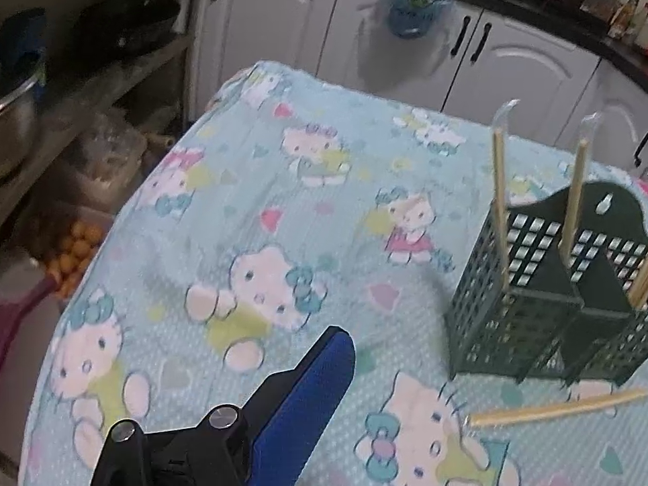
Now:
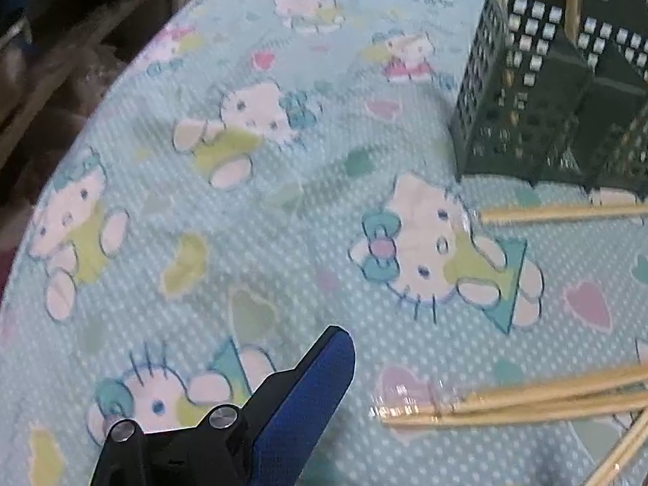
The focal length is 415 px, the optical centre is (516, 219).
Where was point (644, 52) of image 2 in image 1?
[634, 255]
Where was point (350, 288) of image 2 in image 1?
[357, 484]
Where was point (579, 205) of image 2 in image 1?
[558, 403]
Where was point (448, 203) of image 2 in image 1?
[441, 405]
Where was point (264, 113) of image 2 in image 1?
[273, 291]
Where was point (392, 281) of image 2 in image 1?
[392, 480]
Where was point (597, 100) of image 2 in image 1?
[585, 323]
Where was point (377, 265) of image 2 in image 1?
[378, 464]
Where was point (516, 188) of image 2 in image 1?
[502, 386]
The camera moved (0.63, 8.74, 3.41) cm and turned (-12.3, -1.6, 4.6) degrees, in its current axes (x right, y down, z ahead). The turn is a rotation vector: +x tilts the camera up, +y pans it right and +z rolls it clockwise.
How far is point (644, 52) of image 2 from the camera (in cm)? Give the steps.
Same point in image 1: (634, 255)
Lens distortion: too large to triangulate
Estimated depth ~ 31.9 cm
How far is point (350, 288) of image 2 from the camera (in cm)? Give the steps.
Same point in image 1: (357, 484)
Lens distortion: too large to triangulate
Estimated depth ~ 20.2 cm
